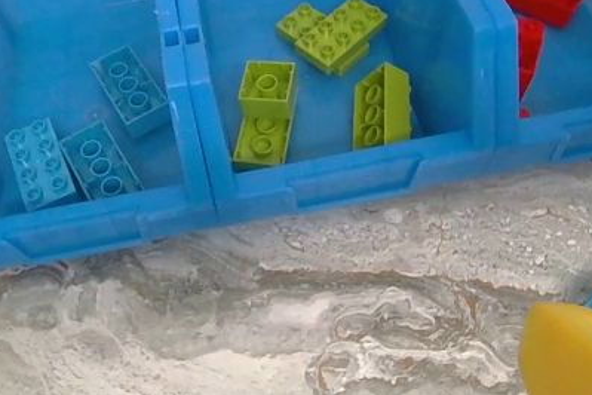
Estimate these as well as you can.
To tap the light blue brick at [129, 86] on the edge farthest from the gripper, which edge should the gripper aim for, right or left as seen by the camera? left
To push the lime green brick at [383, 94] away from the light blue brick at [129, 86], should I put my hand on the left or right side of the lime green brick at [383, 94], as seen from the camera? left
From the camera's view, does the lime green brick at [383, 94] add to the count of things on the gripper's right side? yes
